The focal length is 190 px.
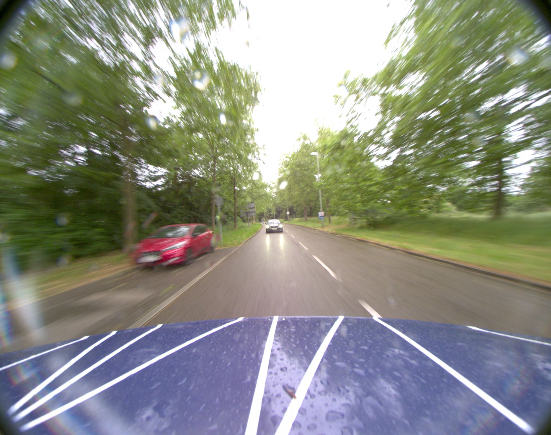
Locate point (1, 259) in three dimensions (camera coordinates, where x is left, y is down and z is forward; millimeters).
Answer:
(8392, 1219, 5897)

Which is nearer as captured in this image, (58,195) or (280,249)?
(280,249)

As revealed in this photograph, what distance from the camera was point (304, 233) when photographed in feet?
61.0

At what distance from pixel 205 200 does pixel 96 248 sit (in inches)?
782

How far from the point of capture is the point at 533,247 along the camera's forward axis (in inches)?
234

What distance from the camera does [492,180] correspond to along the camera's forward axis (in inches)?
476

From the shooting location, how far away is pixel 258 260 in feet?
25.6

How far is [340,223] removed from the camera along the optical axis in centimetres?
2280

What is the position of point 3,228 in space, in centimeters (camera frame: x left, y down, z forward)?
(968, 32, 684)

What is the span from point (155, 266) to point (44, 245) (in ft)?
17.8

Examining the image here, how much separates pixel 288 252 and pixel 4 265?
32.2ft

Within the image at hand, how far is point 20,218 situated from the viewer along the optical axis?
26.4 ft

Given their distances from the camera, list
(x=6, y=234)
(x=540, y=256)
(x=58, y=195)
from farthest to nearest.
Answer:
(x=58, y=195), (x=6, y=234), (x=540, y=256)

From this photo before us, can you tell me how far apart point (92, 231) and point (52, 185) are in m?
4.37

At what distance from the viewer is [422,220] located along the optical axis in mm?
11905

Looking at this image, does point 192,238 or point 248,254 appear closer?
point 192,238

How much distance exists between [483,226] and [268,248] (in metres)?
9.59

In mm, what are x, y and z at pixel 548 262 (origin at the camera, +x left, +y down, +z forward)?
(-6716, 1055, 4786)

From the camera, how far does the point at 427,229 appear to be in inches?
418

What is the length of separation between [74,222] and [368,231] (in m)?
17.2

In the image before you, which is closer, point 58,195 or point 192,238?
point 192,238

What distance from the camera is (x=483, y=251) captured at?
242 inches

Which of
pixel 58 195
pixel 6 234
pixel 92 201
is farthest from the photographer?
pixel 58 195
